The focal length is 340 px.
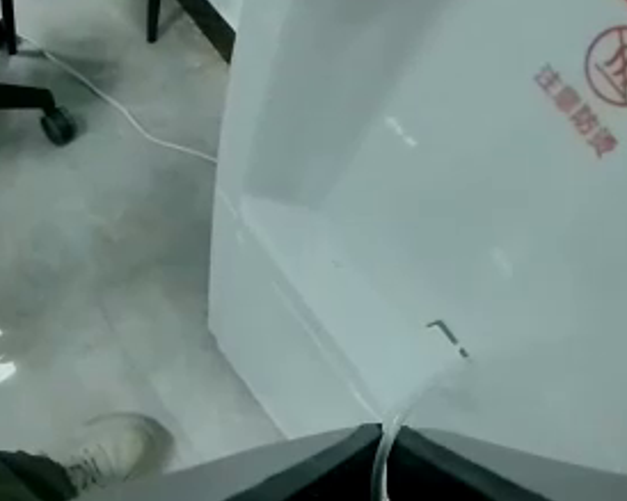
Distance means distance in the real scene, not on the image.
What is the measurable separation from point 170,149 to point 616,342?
0.713 m

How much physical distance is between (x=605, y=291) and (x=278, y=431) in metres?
0.498

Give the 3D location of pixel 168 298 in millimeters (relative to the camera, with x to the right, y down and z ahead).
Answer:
(-228, 74, 534)

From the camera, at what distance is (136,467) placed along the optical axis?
42.2 centimetres

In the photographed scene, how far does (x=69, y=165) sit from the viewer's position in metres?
0.580

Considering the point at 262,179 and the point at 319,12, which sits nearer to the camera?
the point at 319,12

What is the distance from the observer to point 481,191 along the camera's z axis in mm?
97

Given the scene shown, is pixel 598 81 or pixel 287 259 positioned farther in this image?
pixel 287 259

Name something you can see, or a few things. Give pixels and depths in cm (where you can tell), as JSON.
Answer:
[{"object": "water dispenser", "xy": [612, 204]}, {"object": "cup", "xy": [385, 486]}, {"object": "shoe", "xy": [122, 451], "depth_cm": 42.7}]

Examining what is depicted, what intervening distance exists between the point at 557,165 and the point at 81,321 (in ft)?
1.962

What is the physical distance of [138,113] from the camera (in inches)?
26.18

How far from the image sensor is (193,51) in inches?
30.70

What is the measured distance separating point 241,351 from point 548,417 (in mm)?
324

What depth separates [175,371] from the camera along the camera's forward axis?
49.2cm

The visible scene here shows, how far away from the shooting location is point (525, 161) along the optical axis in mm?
84

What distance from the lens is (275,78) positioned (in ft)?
0.368

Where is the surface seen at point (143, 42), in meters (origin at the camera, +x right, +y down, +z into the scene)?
(-0.428, -0.499, 0.754)

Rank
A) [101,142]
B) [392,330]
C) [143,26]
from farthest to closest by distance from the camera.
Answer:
1. [143,26]
2. [101,142]
3. [392,330]
